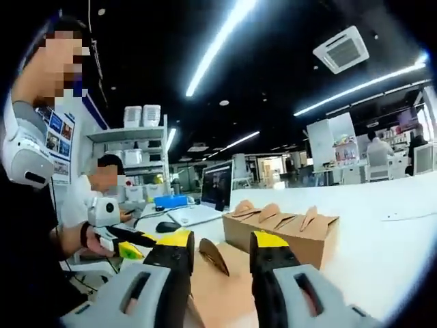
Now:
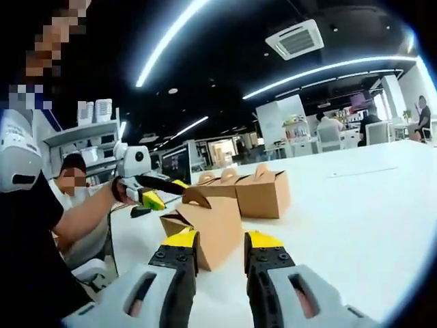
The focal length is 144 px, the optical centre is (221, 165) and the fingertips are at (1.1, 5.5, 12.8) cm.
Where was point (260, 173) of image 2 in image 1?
[309, 219]
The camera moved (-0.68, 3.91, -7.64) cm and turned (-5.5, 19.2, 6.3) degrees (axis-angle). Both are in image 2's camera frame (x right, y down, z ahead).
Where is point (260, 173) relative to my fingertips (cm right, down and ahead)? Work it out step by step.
Same point in image 1: (309, 219)
Lens distortion: too large to triangulate
Estimated depth ~ 32.2 cm
Right of the camera ~ 8.9 cm
Down from the camera ~ 2.0 cm
Offset = (right, down, depth) - fingertips = (8.9, 2.0, 32.2) - (1.1, 5.5, 12.8) = (7.8, -3.5, 19.4) cm
Would closing now pinch that exact spot? no
